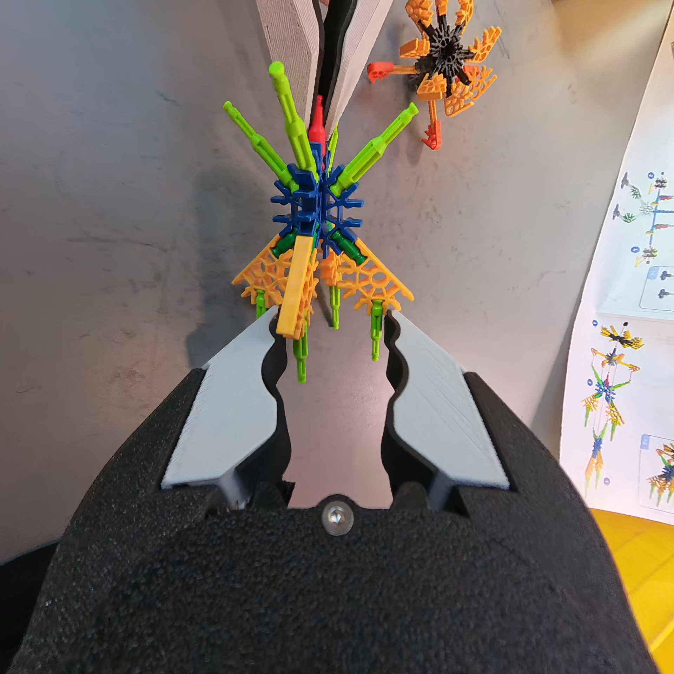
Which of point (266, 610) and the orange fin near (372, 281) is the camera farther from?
orange fin near (372, 281)
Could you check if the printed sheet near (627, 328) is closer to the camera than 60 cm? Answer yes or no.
Yes.
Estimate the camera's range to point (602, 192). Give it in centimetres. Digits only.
26.8
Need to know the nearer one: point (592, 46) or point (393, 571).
point (393, 571)
